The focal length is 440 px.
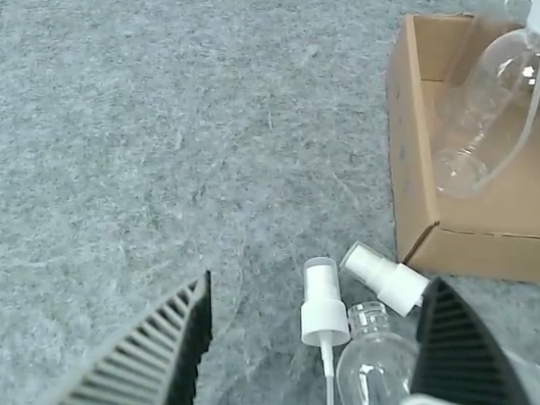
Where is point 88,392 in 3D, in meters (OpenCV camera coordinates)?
(-0.033, 0.035, 0.080)

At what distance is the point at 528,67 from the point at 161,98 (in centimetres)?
22.2

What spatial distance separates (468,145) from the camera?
29.3 centimetres

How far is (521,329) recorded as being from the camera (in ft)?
0.749

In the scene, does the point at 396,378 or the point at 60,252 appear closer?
the point at 396,378

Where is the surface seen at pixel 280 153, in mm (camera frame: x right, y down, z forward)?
(7, -32, 288)

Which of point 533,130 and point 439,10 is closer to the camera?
point 533,130

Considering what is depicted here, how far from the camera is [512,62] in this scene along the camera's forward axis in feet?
0.650

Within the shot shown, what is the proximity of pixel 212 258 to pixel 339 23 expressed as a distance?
0.747ft

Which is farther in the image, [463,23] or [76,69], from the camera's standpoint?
[76,69]

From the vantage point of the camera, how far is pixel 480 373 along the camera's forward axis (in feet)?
0.294

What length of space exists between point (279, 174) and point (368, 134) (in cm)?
6.8

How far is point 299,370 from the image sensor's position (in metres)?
0.216

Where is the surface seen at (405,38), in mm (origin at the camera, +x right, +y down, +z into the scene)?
(83, -100, 276)

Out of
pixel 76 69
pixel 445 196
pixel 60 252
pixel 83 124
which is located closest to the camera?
pixel 60 252

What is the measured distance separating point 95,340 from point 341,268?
0.437ft

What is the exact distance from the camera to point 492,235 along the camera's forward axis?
0.199 metres

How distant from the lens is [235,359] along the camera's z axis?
0.218 metres

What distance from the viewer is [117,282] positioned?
0.238 metres

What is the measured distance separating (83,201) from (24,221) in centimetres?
3.5

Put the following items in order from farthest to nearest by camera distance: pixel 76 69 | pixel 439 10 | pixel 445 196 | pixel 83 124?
pixel 439 10
pixel 76 69
pixel 83 124
pixel 445 196

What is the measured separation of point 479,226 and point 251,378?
0.514 feet

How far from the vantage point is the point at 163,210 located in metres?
0.263
